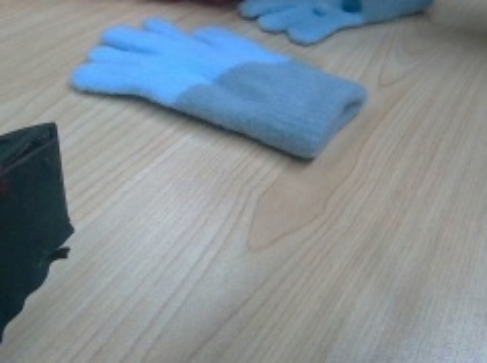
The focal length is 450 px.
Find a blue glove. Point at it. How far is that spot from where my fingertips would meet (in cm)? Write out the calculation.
Where the fingertips would meet: at (276, 157), depth ≈ 11.4 cm
Blue glove: at (204, 70), depth ≈ 21.8 cm
Forward = object depth − fingertip depth = 21.8 − 11.4 = 10.4 cm
Right of the fingertips ≈ -2.6 cm
Down from the fingertips ≈ -3.5 cm
Straight-line distance = √(forward² + right² + down²) = √(10.4² + (-2.6)² + (-3.5)²) = 11.3 cm
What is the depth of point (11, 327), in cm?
12.5
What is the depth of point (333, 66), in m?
0.251
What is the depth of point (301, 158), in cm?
18.9
